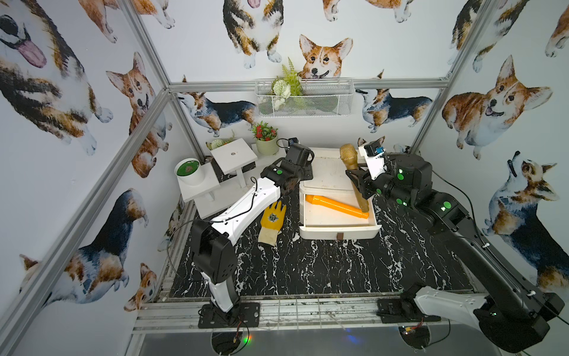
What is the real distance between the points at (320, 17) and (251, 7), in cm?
24.0
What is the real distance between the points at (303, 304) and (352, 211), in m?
0.372
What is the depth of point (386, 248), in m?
0.905
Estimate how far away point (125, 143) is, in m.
0.704
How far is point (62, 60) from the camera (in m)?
0.522
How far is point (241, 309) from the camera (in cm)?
76.1
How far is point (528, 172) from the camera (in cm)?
65.6
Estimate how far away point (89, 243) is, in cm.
58.4
